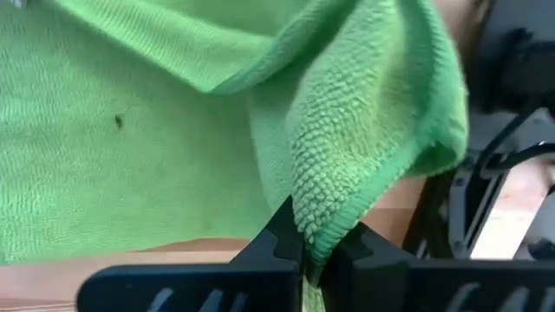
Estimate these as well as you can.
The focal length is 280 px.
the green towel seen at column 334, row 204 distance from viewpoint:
0.076 metres
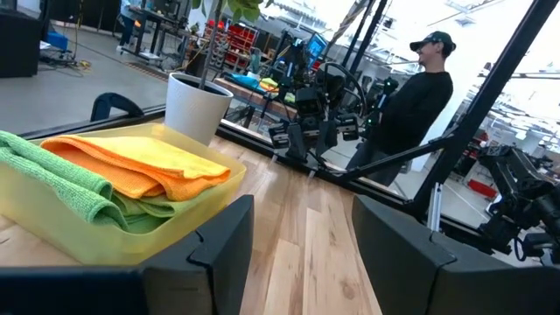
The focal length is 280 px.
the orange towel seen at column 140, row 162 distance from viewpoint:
0.287 metres
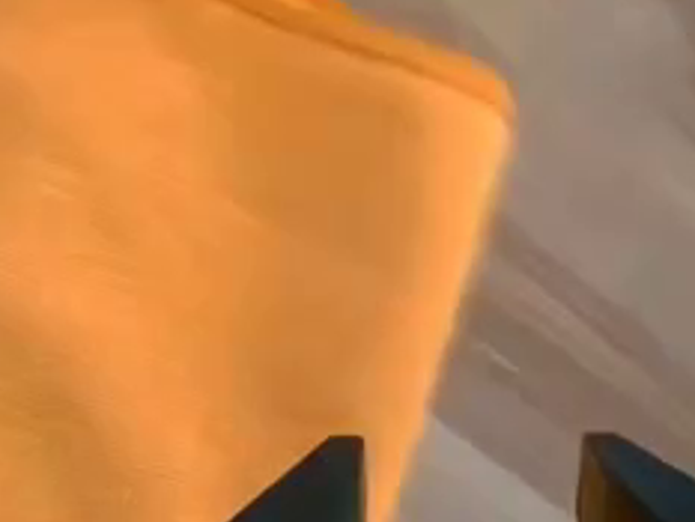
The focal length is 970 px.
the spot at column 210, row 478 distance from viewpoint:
0.212 metres
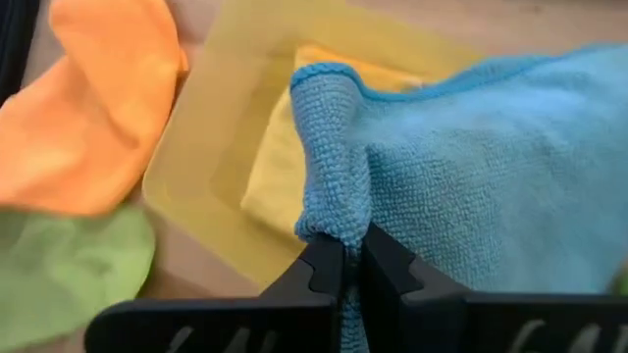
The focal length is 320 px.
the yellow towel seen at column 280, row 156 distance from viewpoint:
0.253 metres
